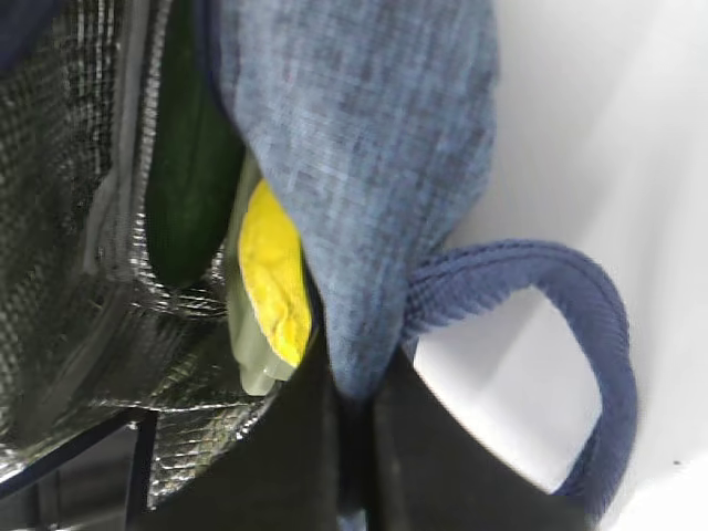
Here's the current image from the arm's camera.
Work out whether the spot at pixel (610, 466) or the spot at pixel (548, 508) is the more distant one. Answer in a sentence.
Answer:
Of the pair the spot at pixel (610, 466) and the spot at pixel (548, 508), the one farther out is the spot at pixel (610, 466).
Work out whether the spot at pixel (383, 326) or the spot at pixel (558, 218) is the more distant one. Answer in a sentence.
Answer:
Of the pair the spot at pixel (383, 326) and the spot at pixel (558, 218), the one farther out is the spot at pixel (558, 218).
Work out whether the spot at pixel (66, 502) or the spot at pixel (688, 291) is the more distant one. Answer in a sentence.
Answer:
Of the pair the spot at pixel (66, 502) and the spot at pixel (688, 291), the one farther out is the spot at pixel (66, 502).
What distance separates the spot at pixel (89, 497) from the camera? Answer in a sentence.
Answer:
The spot at pixel (89, 497) appears at a camera distance of 0.455 meters.
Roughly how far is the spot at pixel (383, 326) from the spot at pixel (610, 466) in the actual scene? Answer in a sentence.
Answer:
Taking depth into account, the spot at pixel (383, 326) and the spot at pixel (610, 466) are 0.113 meters apart.
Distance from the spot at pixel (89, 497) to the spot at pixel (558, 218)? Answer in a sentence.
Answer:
From the spot at pixel (558, 218) to the spot at pixel (89, 497) it is 0.456 meters.
